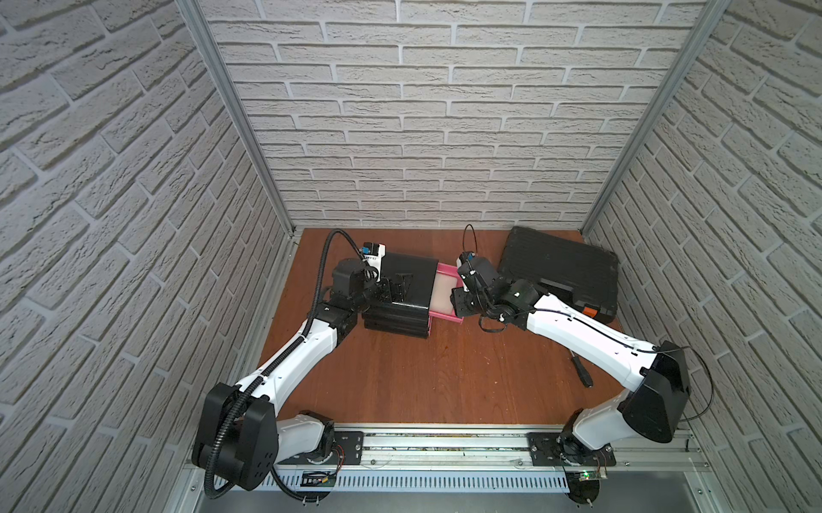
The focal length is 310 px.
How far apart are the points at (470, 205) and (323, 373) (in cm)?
77.4
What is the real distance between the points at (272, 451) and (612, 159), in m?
1.205
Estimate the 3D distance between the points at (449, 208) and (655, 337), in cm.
77.8
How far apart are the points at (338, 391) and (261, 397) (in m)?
0.448
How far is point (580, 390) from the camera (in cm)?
84.9
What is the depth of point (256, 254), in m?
1.038
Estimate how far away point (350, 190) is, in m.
1.142
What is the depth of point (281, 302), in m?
1.027
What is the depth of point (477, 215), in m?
1.237
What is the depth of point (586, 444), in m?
0.630
